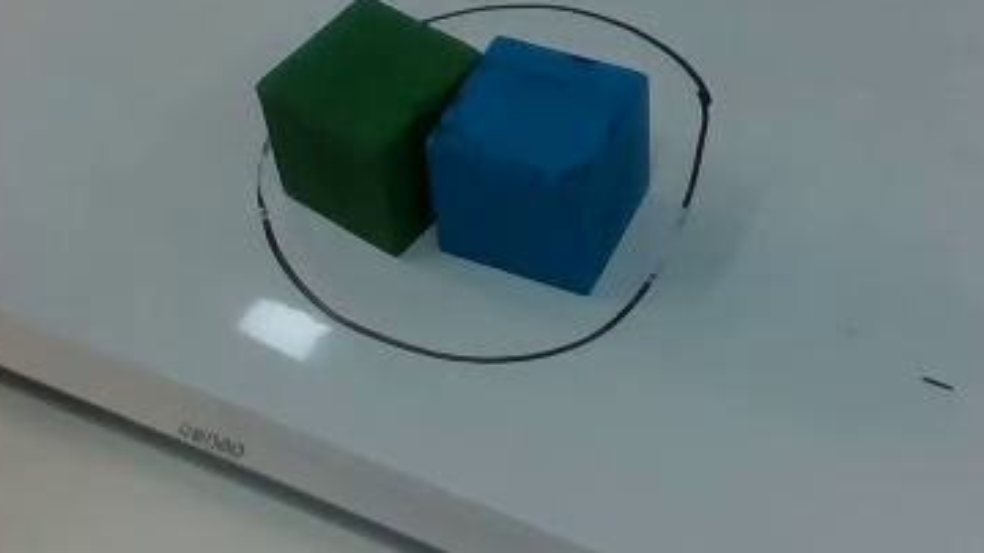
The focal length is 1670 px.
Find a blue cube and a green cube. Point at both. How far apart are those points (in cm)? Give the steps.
Blue cube: at (535, 149), depth ~ 47.5 cm
Green cube: at (354, 99), depth ~ 49.8 cm
Offset in the image plane ~ 5.6 cm
Depth offset = 49.8 - 47.5 = 2.3 cm
Straight-line distance = sqrt(offset in the image plane**2 + depth offset**2) = sqrt(5.6**2 + 2.3**2) = 6.1 cm
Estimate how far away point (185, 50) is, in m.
0.597
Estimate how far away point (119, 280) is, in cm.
52.8
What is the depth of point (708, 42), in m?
0.578
